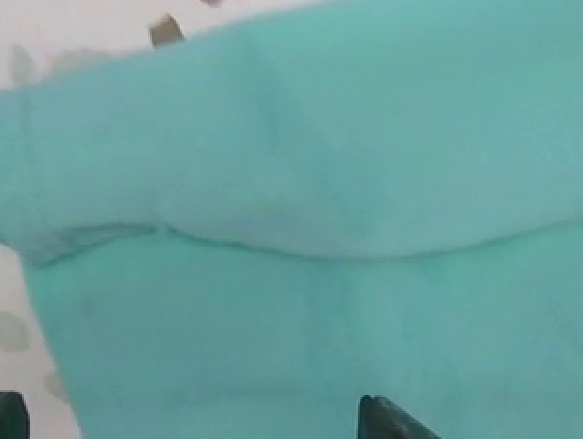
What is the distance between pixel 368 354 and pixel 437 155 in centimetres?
6.7

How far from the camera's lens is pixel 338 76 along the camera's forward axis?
252mm

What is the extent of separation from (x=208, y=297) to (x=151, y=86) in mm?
71

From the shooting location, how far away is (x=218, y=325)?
24.8 cm

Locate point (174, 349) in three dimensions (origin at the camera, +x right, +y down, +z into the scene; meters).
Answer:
(-0.038, 0.042, 0.248)

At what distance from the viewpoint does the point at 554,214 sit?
0.809 feet

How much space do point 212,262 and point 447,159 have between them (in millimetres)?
81

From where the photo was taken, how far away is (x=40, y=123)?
23.7cm

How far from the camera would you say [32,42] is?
10.07 inches

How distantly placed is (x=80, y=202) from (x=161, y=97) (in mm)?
43

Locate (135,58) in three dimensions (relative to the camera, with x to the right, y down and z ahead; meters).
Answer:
(-0.051, -0.052, 0.253)

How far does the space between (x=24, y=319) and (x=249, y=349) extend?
77mm

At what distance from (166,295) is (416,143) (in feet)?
0.31

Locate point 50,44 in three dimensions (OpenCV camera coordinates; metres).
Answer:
(-0.080, -0.058, 0.256)

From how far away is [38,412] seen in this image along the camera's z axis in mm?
249

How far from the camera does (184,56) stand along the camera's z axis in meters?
0.25

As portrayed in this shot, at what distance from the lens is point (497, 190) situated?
0.25m

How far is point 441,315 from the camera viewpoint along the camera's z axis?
0.808 feet
